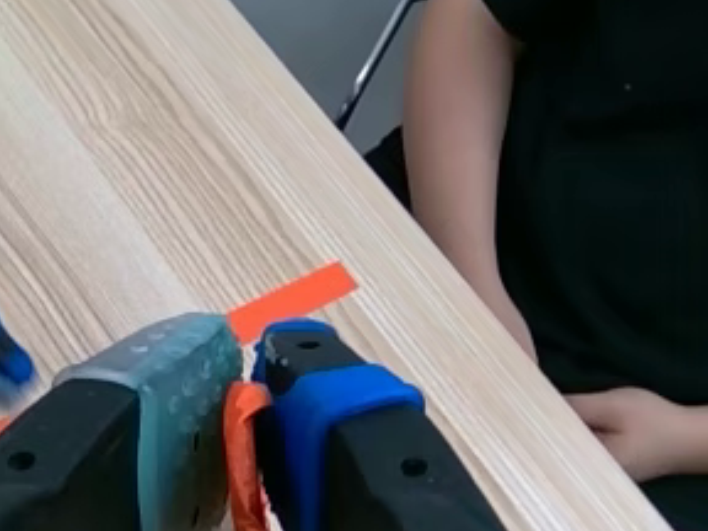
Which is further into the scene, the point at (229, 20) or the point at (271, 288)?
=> The farther one is the point at (229, 20).
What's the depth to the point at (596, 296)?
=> It's 69.2cm away.
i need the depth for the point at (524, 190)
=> Depth: 70.9cm.
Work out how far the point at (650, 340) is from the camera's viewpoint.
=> Close to 69.1cm.
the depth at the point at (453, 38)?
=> Approximately 74.0cm.
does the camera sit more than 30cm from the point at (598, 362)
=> Yes.
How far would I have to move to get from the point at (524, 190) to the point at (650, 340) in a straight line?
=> Roughly 14.0cm in a straight line.
